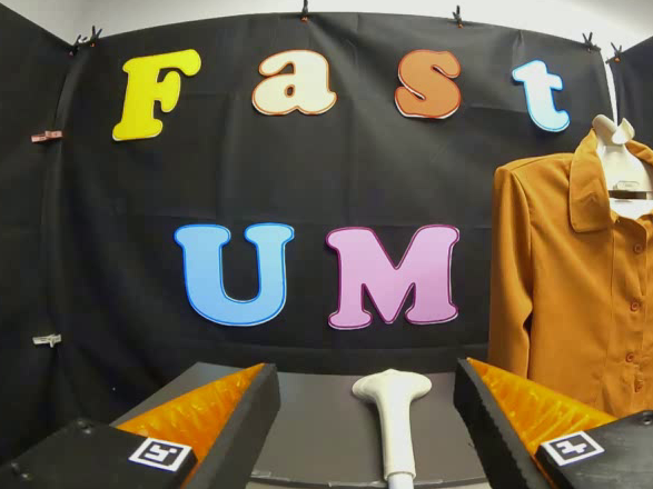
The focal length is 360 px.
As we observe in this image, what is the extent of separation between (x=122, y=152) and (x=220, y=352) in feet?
2.290

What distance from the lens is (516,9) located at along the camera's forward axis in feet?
2.929

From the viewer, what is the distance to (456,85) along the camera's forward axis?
0.902m

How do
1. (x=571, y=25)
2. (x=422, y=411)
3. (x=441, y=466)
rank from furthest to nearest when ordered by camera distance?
(x=571, y=25) → (x=422, y=411) → (x=441, y=466)

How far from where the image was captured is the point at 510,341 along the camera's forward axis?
0.412m

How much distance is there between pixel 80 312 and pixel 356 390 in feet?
3.007

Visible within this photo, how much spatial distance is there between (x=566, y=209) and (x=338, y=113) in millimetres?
680

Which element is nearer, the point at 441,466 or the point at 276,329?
the point at 441,466

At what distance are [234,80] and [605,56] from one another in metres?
1.355

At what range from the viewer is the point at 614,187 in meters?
0.381

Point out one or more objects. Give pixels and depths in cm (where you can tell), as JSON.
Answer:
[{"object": "white hanger", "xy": [619, 160]}, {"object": "grey cabinet", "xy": [325, 447], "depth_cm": 37.9}, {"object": "orange button-up shirt", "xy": [601, 287], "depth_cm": 37.9}]

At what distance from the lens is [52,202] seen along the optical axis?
2.882 feet

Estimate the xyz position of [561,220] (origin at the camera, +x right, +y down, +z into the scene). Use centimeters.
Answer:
(30.0, -2.9, 39.8)

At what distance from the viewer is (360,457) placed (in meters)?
0.354

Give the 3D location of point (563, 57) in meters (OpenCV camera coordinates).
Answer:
(0.803, -0.728, 0.893)

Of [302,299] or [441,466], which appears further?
[302,299]

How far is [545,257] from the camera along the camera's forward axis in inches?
15.70

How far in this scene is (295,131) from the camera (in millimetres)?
910
